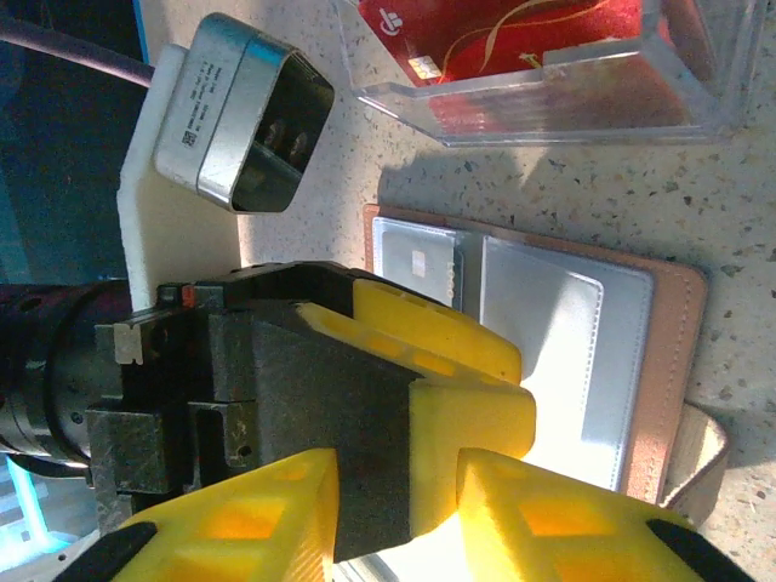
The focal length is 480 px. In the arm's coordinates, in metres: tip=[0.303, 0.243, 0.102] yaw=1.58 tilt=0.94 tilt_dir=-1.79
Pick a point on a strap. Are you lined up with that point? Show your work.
Strap: pixel (697, 455)
Going straight down, the gripper lands at: (412, 464)
Offset right in the image ≈ 0.022 m
Offset up in the image ≈ -0.021 m
Image right, in the arm's axes = (cos(yaw), sin(yaw)) = (cos(1.58), sin(1.58)) = (-0.009, 1.000)
Image up, in the arm's axes = (-sin(yaw), cos(yaw)) = (-1.000, -0.009)
Move = offset right * image right + offset up * image up = 0.022 * (-0.009, 1.000) + (-0.021) * (-1.000, -0.009) = (0.021, 0.022) m
Target = tip + move = (0.303, 0.243) + (0.021, 0.022) = (0.324, 0.265) m
Distance to move = sqrt(0.021^2 + 0.022^2) = 0.030 m
Lined up (within 0.02 m)? 0.030 >= 0.02, so no
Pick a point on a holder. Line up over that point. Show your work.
Holder: pixel (558, 329)
Going straight down, the gripper lands at: (412, 464)
Offset right in the image ≈ -0.022 m (measured in the arm's xy plane; from this camera angle, the point appears right of the landing spot)
Offset up in the image ≈ 0.005 m
Image right, in the arm's axes = (cos(yaw), sin(yaw)) = (cos(1.58), sin(1.58)) = (-0.009, 1.000)
Image up, in the arm's axes = (-sin(yaw), cos(yaw)) = (-1.000, -0.009)
Move = offset right * image right + offset up * image up = -0.022 * (-0.009, 1.000) + 0.005 * (-1.000, -0.009) = (-0.005, -0.022) m
Target = tip + move = (0.303, 0.243) + (-0.005, -0.022) = (0.298, 0.221) m
Distance to move = sqrt((-0.005)^2 + (-0.022)^2) = 0.023 m
Lined up already (within 0.02 m)? 0.023 >= 0.02, so no
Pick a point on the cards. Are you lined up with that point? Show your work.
Cards: pixel (521, 36)
Going straight down, the gripper lands at: (412, 464)
Offset right in the image ≈ -0.024 m (measured in the arm's xy plane; from this camera angle, the point appears right of the landing spot)
Offset up in the image ≈ 0.089 m
Image right, in the arm's axes = (cos(yaw), sin(yaw)) = (cos(1.58), sin(1.58)) = (-0.009, 1.000)
Image up, in the arm's axes = (-sin(yaw), cos(yaw)) = (-1.000, -0.009)
Move = offset right * image right + offset up * image up = -0.024 * (-0.009, 1.000) + 0.089 * (-1.000, -0.009) = (-0.089, -0.025) m
Target = tip + move = (0.303, 0.243) + (-0.089, -0.025) = (0.214, 0.218) m
Distance to move = sqrt((-0.089)^2 + (-0.025)^2) = 0.092 m
Lined up (within 0.02 m)? 0.092 >= 0.02, so no
